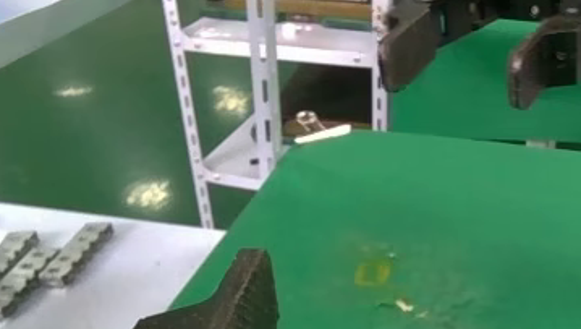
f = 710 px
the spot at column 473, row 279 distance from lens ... 61.2 cm
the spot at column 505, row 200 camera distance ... 71.7 cm
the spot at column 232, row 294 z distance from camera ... 13.9 cm
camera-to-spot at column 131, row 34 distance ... 352.3 cm
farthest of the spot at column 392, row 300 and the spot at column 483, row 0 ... the spot at column 392, row 300
